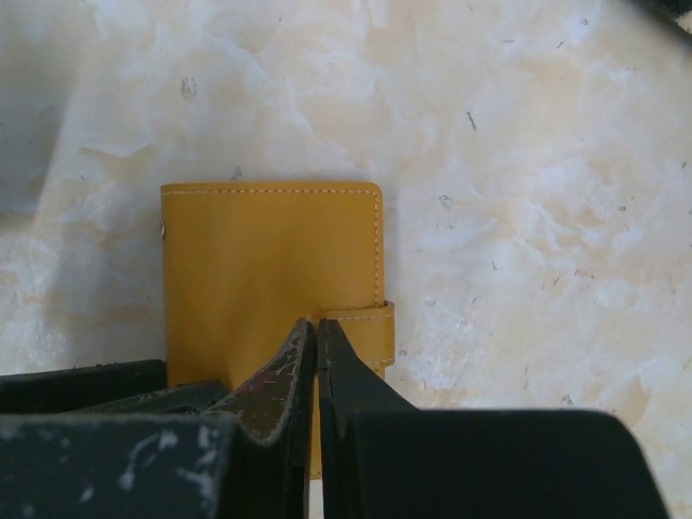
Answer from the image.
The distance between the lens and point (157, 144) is 6.7 in.
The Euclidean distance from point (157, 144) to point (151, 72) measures 1.0 in.
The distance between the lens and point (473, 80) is 6.9 in.
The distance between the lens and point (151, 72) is 6.7 in.
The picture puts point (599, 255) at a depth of 7.1 in.
